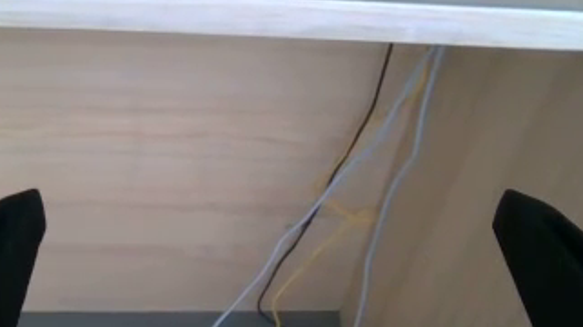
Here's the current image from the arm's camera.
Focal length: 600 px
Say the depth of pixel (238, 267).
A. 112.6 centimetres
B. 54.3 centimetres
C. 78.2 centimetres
A. 112.6 centimetres
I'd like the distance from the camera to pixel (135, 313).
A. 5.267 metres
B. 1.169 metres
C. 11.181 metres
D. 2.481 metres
B. 1.169 metres
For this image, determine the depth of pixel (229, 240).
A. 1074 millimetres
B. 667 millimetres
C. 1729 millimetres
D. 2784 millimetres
A. 1074 millimetres
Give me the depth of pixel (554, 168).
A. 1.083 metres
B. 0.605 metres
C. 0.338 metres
B. 0.605 metres
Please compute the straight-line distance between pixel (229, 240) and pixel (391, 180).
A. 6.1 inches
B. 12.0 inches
B. 12.0 inches
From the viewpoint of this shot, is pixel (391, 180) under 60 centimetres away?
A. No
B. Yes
A. No
